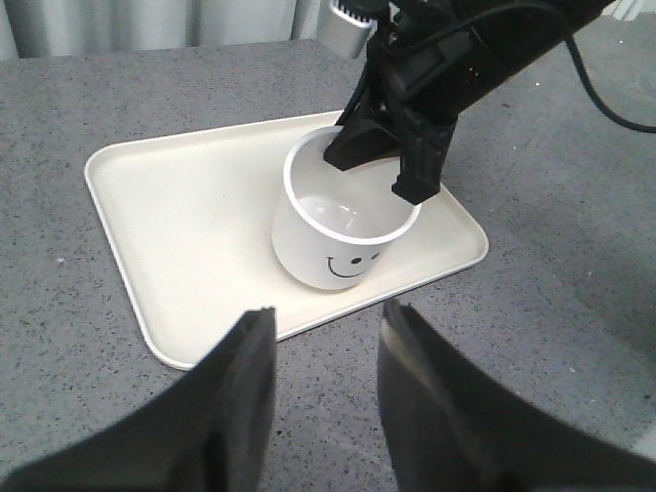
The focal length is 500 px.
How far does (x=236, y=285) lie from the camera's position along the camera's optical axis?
0.37 meters

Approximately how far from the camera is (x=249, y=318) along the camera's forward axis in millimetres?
111

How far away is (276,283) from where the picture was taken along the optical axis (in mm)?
379

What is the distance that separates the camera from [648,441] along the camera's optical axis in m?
0.37

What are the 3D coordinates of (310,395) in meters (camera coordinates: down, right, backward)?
(0.113, -0.012, -0.330)

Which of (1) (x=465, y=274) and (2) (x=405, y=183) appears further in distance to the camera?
(1) (x=465, y=274)

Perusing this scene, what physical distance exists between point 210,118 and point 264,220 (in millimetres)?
142

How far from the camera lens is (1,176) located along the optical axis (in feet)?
1.28

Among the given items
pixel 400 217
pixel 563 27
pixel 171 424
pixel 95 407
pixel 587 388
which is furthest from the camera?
pixel 587 388

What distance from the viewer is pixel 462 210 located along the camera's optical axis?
0.47 meters

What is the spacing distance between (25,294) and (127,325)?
0.07m

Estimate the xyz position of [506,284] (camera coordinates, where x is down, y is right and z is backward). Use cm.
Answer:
(5.3, 15.5, -44.1)

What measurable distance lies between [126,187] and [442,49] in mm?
274

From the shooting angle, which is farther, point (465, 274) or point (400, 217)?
point (465, 274)

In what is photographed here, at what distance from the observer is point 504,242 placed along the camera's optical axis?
477 millimetres

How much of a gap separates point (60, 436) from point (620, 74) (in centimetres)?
88.7

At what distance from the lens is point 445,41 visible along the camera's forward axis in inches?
10.42

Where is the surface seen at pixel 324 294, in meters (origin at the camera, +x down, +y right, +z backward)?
(0.054, -0.003, -0.382)

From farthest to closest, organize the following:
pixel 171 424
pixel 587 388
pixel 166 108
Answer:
pixel 166 108 > pixel 587 388 > pixel 171 424

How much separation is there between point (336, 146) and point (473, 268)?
182 mm

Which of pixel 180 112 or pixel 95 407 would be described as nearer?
pixel 95 407

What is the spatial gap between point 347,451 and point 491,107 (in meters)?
0.48

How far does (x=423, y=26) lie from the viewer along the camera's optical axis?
10.58 inches
